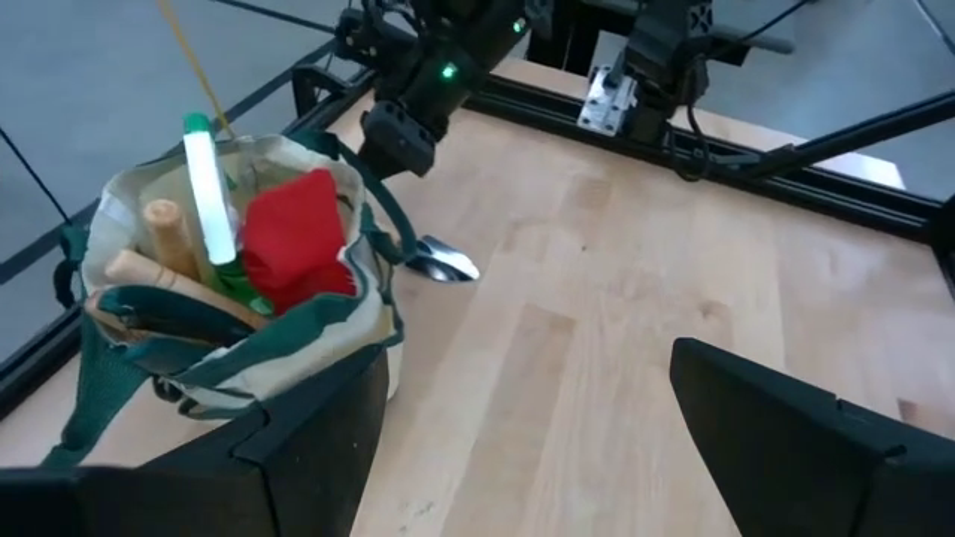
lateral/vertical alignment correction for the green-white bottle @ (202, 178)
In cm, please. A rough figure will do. Left 16cm, then up 1cm
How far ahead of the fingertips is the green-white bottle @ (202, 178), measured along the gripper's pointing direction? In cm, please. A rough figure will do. 17cm
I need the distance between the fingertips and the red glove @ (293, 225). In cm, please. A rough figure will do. 20cm
